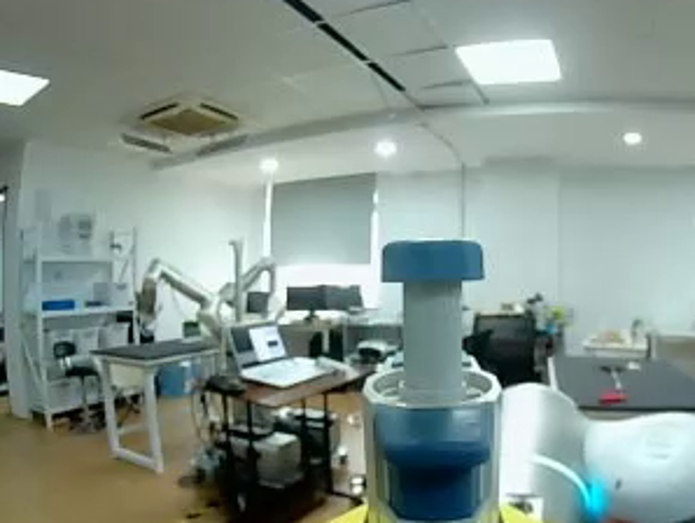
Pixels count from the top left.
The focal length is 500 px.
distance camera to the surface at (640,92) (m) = 3.07
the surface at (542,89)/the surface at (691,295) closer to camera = surface at (542,89)
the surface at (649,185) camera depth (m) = 4.51
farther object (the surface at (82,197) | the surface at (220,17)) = surface at (82,197)
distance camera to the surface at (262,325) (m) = 2.48
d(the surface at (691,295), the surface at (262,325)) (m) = 4.36
